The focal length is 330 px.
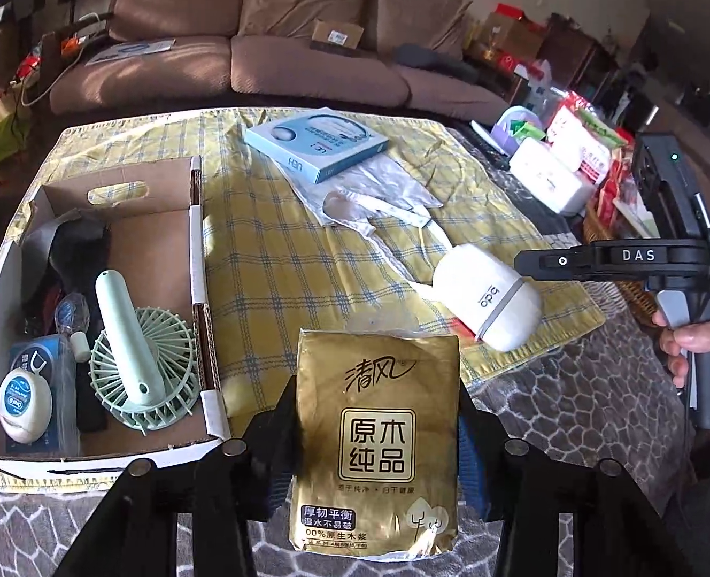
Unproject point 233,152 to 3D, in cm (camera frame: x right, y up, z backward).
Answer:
(-15.5, 17.2, -37.3)

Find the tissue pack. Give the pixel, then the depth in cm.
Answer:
(377,439), 8.9 cm

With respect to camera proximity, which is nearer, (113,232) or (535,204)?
(113,232)

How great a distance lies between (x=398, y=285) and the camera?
0.32m

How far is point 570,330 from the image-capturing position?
1.152 ft

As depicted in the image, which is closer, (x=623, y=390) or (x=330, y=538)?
(x=330, y=538)

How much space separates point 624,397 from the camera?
30.7cm

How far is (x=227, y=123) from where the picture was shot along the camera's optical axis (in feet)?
1.46

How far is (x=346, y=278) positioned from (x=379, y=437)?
0.22 metres

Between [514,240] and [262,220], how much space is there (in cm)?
35.0

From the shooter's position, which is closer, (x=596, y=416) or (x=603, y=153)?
(x=596, y=416)

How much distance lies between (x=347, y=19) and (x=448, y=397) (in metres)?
1.63

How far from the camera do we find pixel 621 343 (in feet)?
1.23

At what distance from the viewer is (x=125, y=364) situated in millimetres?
147

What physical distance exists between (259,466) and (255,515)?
1.3 centimetres

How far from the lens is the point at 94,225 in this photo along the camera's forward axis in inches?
8.32

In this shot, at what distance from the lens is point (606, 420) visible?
0.28 metres

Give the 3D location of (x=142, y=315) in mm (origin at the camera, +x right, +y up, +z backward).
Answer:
(-149, -17, -196)
